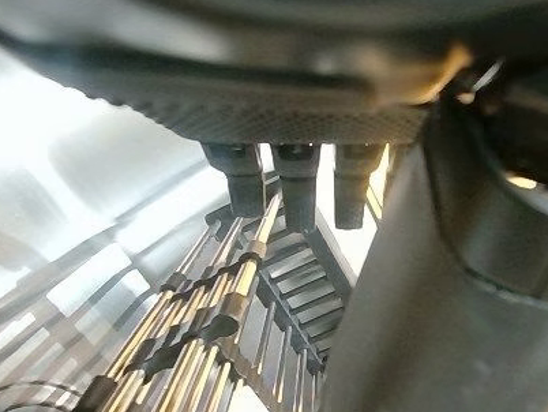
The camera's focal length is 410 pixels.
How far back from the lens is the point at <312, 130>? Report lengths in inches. Maybe 3.0 inches.
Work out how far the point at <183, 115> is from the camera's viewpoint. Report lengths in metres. It's 0.074 metres away.
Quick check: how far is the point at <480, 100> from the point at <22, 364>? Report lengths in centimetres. Roughly 36.7 centimetres.
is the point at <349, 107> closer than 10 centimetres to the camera Yep.
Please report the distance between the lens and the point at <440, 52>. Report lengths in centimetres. Looks like 4.9 centimetres.
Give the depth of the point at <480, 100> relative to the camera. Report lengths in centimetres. It's about 5.2 centimetres away.
